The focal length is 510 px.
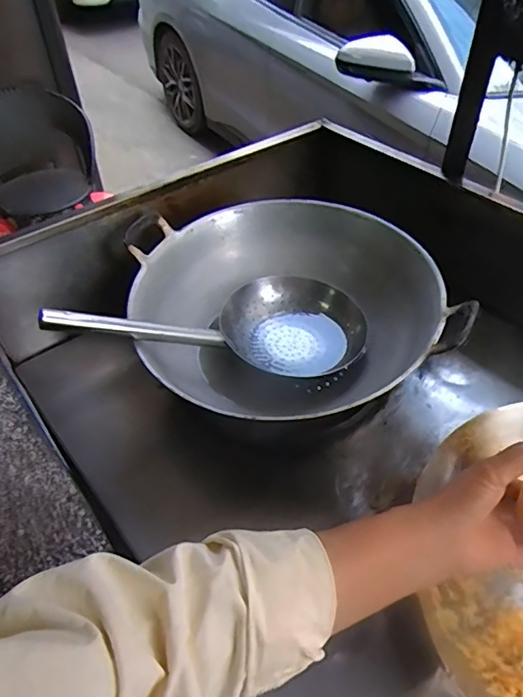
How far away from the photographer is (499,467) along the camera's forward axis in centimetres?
36.4

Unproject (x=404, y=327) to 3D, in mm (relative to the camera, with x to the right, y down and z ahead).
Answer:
(186, -28, 669)

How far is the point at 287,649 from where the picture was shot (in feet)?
1.052

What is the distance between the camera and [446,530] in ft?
1.170

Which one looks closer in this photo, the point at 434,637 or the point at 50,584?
the point at 50,584

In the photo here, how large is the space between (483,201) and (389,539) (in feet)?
1.635

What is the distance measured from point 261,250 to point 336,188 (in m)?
0.194

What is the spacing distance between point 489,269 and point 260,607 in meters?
0.576

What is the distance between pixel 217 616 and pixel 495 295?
60.8cm

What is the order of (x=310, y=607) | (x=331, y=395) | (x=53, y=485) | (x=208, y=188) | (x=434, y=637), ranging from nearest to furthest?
(x=310, y=607), (x=434, y=637), (x=331, y=395), (x=208, y=188), (x=53, y=485)

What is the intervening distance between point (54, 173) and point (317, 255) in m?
1.662

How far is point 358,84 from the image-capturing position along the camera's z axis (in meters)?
1.830

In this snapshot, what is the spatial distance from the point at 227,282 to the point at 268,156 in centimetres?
21.5

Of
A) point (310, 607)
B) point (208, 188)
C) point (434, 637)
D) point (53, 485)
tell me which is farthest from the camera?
point (53, 485)

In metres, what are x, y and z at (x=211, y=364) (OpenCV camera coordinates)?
(-0.074, 0.024, 0.759)

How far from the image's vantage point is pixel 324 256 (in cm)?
76.7

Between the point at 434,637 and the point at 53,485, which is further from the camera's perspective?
the point at 53,485

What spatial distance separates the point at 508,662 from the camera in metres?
0.460

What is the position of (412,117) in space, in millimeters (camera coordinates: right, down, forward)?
(547, -839, 1881)

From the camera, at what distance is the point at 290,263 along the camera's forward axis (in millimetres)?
778

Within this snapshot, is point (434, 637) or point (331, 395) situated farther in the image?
point (331, 395)

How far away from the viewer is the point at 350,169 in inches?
33.48

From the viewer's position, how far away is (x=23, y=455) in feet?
4.660
